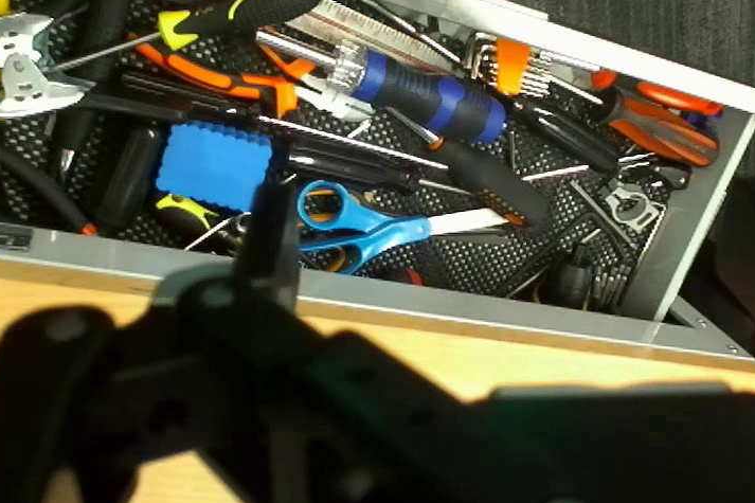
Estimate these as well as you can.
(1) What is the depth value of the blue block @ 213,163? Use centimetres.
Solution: 44 cm
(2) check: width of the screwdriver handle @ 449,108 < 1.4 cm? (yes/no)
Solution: no
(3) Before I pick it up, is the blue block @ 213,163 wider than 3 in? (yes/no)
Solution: no
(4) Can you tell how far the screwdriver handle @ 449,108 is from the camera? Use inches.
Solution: 19 in
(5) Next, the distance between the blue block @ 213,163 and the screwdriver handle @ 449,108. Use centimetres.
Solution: 15 cm
